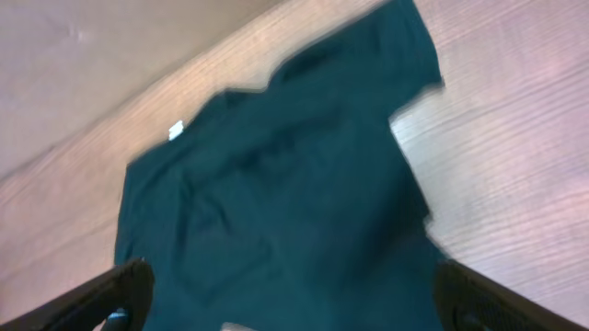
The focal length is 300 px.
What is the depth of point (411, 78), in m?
0.368
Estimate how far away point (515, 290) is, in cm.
33.3
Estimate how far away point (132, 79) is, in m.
0.445
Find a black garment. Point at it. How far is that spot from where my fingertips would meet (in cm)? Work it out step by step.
Where the fingertips would meet: pixel (291, 273), depth ≈ 9.5 cm
Black garment: pixel (274, 208), depth ≈ 40.6 cm
Ahead = object depth - fingertip depth = 40.6 - 9.5 = 31.1 cm
Right of the fingertips ≈ -2.3 cm
Down from the fingertips ≈ 2.5 cm
Distance = sqrt(ahead^2 + right^2 + down^2) = sqrt(31.1^2 + (-2.3)^2 + 2.5^2) = 31.3 cm
